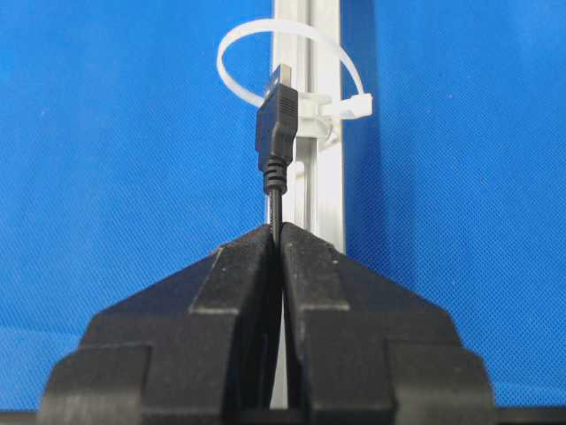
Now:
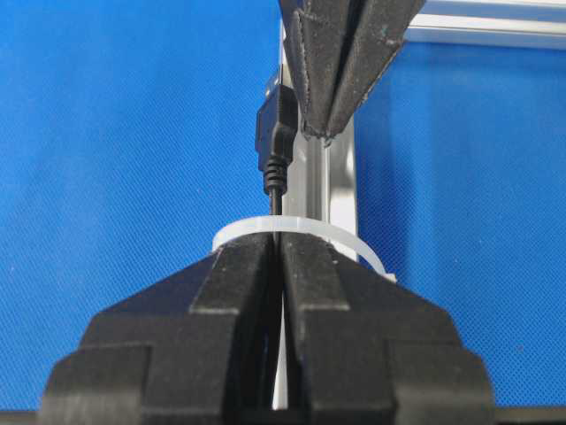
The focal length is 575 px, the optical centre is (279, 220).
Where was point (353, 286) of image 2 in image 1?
on the gripper
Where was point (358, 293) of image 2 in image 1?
on the gripper
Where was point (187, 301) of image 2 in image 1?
on the gripper
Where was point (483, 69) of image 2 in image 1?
out of view
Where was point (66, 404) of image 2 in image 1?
on the gripper
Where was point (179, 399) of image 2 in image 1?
on the gripper
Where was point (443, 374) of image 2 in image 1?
on the gripper
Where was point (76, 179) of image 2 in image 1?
[98, 46]
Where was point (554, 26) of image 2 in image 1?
out of view
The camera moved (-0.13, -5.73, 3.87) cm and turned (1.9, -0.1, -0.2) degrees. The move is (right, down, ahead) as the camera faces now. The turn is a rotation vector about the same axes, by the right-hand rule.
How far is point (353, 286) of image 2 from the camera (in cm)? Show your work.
Same point in image 1: it moves with the camera, so can't triangulate
Depth ≈ 10.8 cm
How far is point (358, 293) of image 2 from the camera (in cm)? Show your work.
Same point in image 1: it moves with the camera, so can't triangulate
Depth ≈ 10.4 cm
